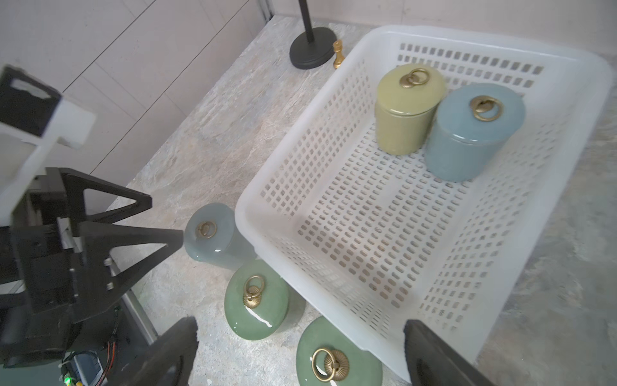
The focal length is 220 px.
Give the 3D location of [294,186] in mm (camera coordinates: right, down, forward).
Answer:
(-8, -22, 322)

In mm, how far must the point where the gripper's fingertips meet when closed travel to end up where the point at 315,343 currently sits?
135

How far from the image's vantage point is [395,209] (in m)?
0.326

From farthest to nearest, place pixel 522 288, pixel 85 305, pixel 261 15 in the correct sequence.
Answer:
pixel 261 15 → pixel 522 288 → pixel 85 305

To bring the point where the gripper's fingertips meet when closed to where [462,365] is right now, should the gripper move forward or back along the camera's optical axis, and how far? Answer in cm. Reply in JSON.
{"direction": "back", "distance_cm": 2.8}

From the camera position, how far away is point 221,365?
0.314 meters

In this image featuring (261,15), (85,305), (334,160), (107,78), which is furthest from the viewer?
(261,15)

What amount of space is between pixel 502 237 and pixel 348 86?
0.254 meters

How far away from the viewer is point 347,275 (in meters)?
0.307

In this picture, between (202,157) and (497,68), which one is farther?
(202,157)

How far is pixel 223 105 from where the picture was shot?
555mm

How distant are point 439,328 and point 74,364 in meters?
0.537

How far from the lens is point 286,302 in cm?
23.7

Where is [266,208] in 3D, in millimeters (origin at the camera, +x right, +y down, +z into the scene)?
(-45, 7, 297)

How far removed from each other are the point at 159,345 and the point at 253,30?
0.823 metres

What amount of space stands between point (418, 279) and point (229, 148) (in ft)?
1.413

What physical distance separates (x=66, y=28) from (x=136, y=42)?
4.53 inches

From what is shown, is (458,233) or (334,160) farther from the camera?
(334,160)

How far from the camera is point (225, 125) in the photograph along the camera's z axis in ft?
1.714

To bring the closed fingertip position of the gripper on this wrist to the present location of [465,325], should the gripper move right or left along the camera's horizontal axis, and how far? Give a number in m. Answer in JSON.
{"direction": "right", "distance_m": 0.133}

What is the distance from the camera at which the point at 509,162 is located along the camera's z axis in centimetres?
26.4

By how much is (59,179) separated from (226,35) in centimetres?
63.6

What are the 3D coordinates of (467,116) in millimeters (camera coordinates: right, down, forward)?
(186, -90, 239)

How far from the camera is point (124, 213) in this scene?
0.269 metres

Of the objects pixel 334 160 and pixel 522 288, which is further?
pixel 334 160

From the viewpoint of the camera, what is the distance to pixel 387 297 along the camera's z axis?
283mm

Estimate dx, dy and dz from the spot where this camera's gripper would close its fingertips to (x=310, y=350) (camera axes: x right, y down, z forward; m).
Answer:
(0.010, 0.080, 0.110)
